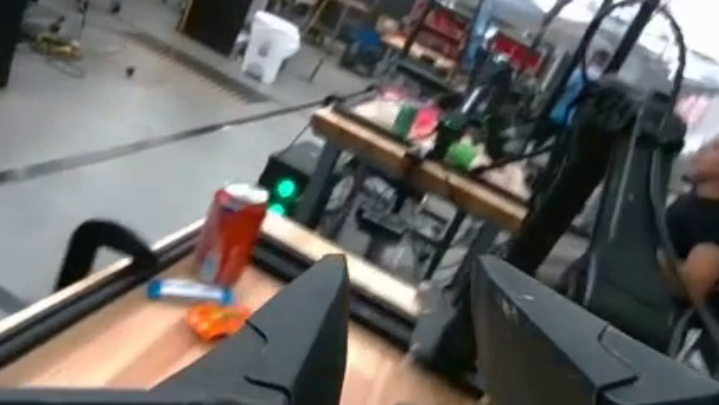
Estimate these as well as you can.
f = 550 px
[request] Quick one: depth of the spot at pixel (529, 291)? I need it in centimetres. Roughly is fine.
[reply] 9 cm
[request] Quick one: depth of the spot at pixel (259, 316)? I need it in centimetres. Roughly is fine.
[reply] 8 cm
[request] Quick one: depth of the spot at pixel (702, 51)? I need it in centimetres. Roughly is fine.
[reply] 446 cm
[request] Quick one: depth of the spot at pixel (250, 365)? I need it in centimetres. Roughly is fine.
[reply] 6 cm
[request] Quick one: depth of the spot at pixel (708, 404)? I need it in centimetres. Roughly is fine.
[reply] 5 cm
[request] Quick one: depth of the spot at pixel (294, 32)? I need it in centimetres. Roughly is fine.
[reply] 547 cm
